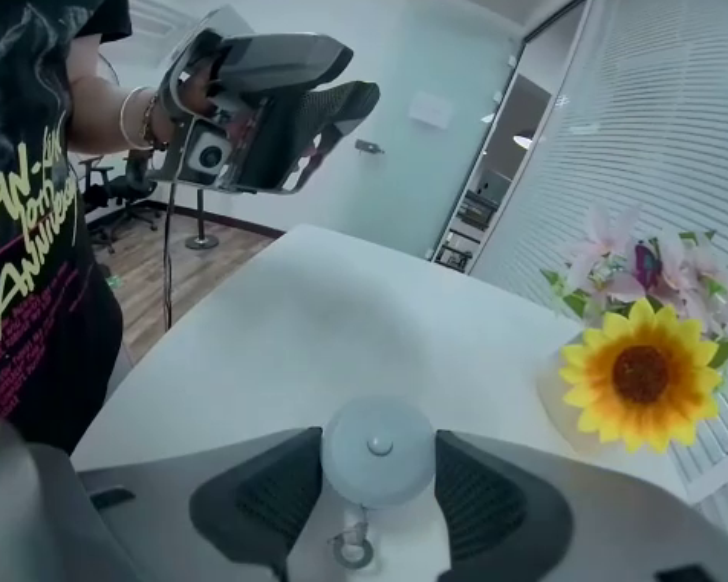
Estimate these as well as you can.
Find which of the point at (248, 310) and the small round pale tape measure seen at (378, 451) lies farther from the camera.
The point at (248, 310), it's more distant.
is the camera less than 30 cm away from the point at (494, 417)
Yes
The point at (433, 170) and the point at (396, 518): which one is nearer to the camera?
The nearer one is the point at (396, 518).
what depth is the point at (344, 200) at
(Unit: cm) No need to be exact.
It's roughly 190 cm from the lens.
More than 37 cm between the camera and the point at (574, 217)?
Yes
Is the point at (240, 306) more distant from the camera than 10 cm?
Yes
